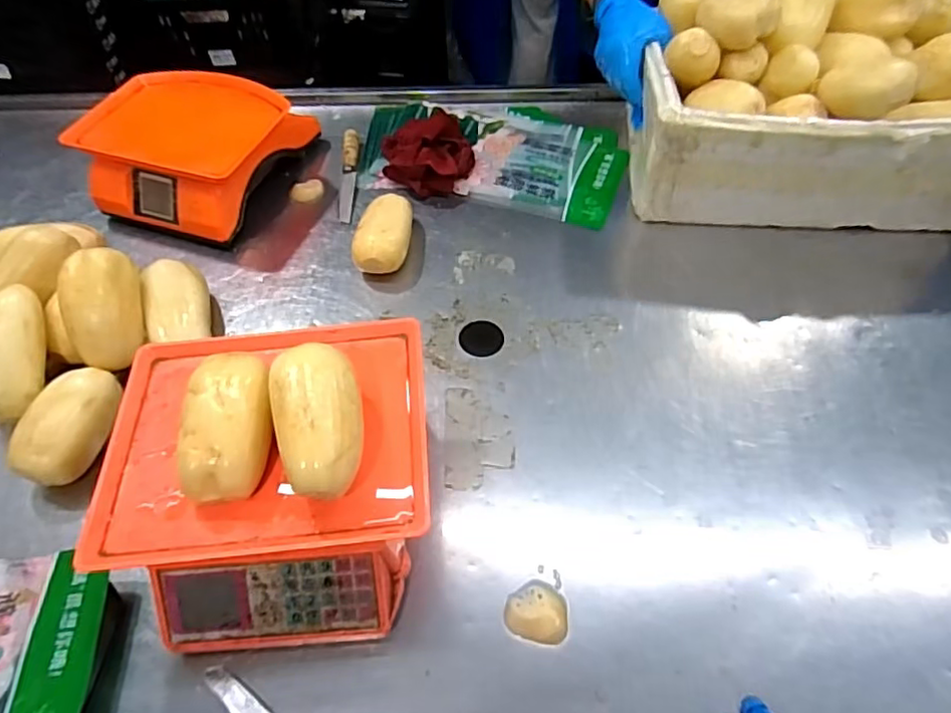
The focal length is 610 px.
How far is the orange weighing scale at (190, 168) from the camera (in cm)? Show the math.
Edge pixels: (58, 137), (318, 137)
Physical size ≈ 40.9 cm
Apparent size = 318 − 58 = 260 px
Distance from the camera = focal length × physical size / apparent size = 610 × 40.9 / 260 = 96.0 cm
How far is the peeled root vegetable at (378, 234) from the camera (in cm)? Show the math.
Edge pixels: (382, 194), (382, 277)
Physical size ≈ 11.9 cm
Apparent size = 277 − 194 = 83 px
Distance from the camera = focal length × physical size / apparent size = 610 × 11.9 / 83 = 87.5 cm
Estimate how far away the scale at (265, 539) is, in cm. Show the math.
Edge pixels: (86, 509), (432, 507)
Physical size ≈ 34.8 cm
Apparent size = √((432 − 86)² + (509 − 507)²) = 346 px
Distance from the camera = focal length × physical size / apparent size = 610 × 34.8 / 346 = 61.4 cm
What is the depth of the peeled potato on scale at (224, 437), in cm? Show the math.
Edge pixels: (225, 353), (225, 502)
Physical size ≈ 13.4 cm
Apparent size = 502 − 353 = 149 px
Distance from the camera = focal length × physical size / apparent size = 610 × 13.4 / 149 = 54.9 cm
